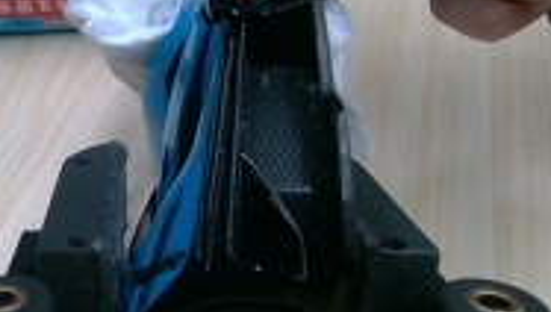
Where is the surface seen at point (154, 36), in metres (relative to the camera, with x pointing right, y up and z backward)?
(-0.019, 0.018, -0.097)

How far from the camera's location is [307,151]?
0.082 m

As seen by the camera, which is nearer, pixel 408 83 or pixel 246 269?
pixel 246 269

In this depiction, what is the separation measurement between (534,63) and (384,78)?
6.9 cm

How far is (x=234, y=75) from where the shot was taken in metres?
0.084

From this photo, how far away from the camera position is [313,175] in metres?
0.081

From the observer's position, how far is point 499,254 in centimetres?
24.2

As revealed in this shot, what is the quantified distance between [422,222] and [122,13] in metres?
0.172

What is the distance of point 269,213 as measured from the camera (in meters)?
0.077

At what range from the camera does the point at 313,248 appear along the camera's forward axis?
0.077m

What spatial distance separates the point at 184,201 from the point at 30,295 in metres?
0.021

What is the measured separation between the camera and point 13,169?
248mm

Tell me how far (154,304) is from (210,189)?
15mm

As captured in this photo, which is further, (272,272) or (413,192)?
(413,192)

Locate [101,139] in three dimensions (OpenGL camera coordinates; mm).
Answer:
(-74, 7, -263)

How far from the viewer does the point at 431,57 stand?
12.37 inches

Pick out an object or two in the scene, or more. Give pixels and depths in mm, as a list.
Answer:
- blue-black toy car [246, 136]: 80 mm

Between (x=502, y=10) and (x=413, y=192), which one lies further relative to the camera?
(x=413, y=192)
